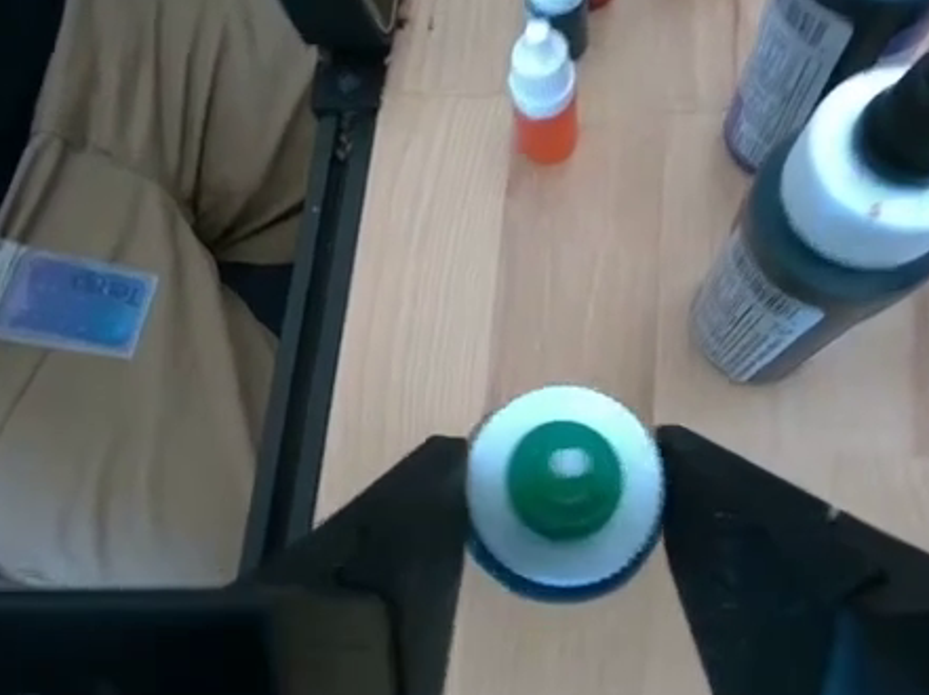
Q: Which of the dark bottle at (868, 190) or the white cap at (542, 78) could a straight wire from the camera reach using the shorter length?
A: The dark bottle.
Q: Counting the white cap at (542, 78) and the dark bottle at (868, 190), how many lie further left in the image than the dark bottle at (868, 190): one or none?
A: One.
